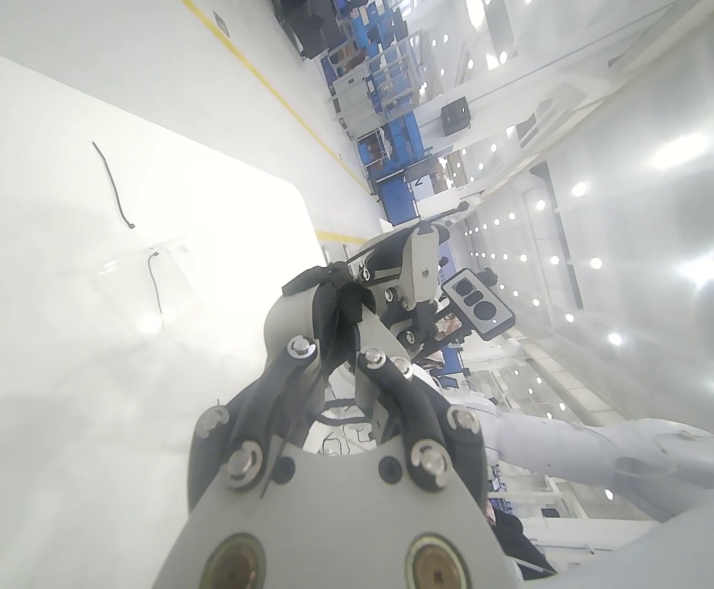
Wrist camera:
So which is further, the spot at 368,102 or the spot at 110,428? Tell me briefly.
Answer: The spot at 368,102 is more distant.
How far from the camera would you say the spot at 567,56 is? Tell me briefly.
Answer: Around 3.94 metres.
Along the viewing direction, how far away is the spot at 600,143? Tell me briefly.
Answer: Roughly 4.08 metres from the viewpoint.
Ranking the spot at 212,474 and the spot at 197,111 by distance from the camera, which comes out farther? Tell me briefly.
Answer: It's the spot at 197,111.
